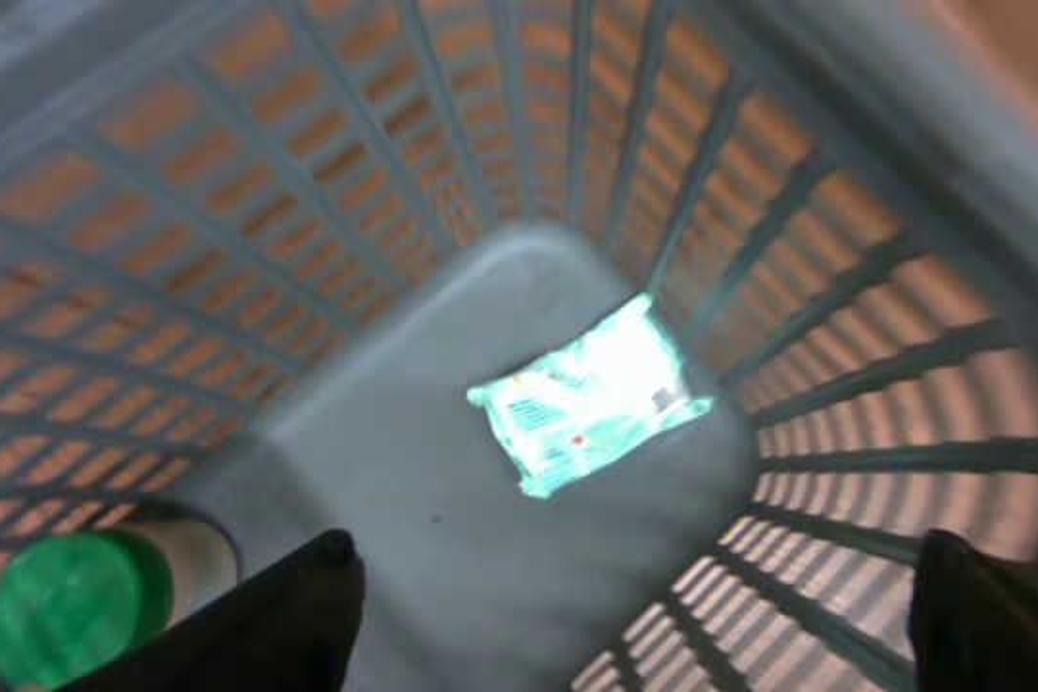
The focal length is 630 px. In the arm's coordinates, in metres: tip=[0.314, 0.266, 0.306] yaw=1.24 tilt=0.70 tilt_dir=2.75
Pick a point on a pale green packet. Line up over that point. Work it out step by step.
Pale green packet: pixel (598, 395)
Where the gripper would land: (582, 519)
Offset right in the picture ≈ 0.008 m
Offset up in the picture ≈ 0.072 m
Picture right, in the arm's axes = (cos(yaw), sin(yaw)) = (cos(1.24), sin(1.24)) = (0.325, 0.946)
Picture up, in the arm's axes = (-sin(yaw), cos(yaw)) = (-0.946, 0.325)
Move = offset right · picture right + offset up · picture up = 0.008 · (0.325, 0.946) + 0.072 · (-0.946, 0.325) = (-0.066, 0.031) m
New position = tip + move = (0.314, 0.266) + (-0.066, 0.031) = (0.248, 0.297) m
Distance to move = √((-0.066)² + 0.031²) = 0.073 m
Already lined up (within 0.02 m)? 0.073 ≥ 0.02, so no
